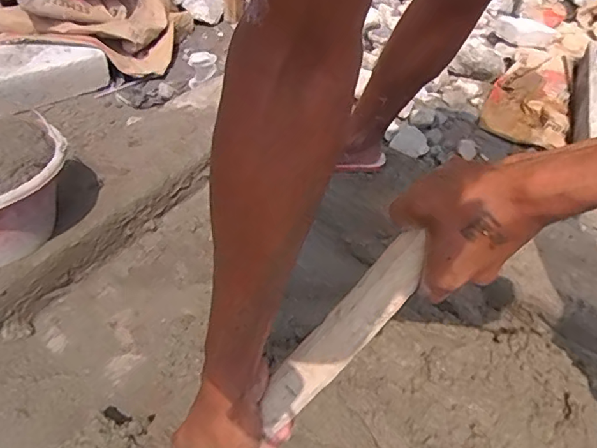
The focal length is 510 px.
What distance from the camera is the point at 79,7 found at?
4.310 ft

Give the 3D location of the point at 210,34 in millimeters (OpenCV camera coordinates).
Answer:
(-275, -594, 1516)

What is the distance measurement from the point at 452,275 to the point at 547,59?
4.057 feet

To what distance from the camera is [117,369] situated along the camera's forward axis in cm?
83.9

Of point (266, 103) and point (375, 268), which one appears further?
point (375, 268)

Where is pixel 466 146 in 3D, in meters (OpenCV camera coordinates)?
(0.385, -0.183, 1.158)

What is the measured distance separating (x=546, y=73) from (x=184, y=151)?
95.9 cm

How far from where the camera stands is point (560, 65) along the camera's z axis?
4.289 feet

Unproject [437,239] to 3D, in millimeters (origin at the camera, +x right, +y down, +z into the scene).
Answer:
(89, 8, 331)

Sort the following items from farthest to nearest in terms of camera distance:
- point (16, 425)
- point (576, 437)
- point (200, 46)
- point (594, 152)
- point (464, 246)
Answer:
point (200, 46) → point (16, 425) → point (576, 437) → point (464, 246) → point (594, 152)

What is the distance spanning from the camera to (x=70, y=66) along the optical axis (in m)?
1.243

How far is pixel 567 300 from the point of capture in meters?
0.800

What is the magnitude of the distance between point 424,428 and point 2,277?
64.0cm

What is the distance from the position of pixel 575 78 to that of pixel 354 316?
1170 millimetres

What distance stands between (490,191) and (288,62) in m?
0.140

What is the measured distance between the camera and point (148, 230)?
987 mm

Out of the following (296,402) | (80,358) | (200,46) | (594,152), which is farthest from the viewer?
(200,46)

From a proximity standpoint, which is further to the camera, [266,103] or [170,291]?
[170,291]

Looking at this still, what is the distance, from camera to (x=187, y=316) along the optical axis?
0.868 metres

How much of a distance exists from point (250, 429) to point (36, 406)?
1.648 feet

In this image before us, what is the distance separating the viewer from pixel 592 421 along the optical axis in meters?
0.700

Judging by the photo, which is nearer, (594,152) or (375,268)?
(594,152)

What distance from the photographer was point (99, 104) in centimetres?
127.8
